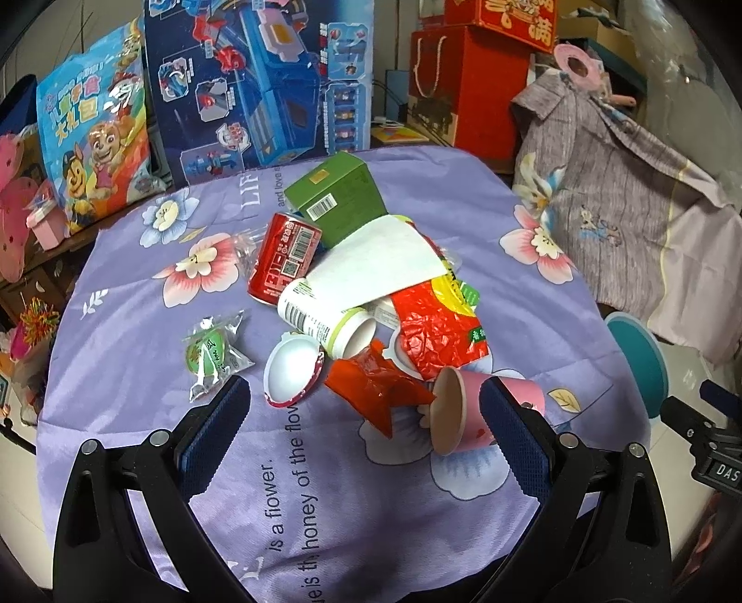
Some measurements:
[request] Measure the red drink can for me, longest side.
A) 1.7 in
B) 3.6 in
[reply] B) 3.6 in
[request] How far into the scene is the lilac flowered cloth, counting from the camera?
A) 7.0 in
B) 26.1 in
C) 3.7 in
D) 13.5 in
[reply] A) 7.0 in
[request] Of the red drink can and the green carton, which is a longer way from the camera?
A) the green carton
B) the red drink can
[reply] A) the green carton
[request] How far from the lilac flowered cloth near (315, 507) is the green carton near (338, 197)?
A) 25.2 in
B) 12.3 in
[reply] B) 12.3 in
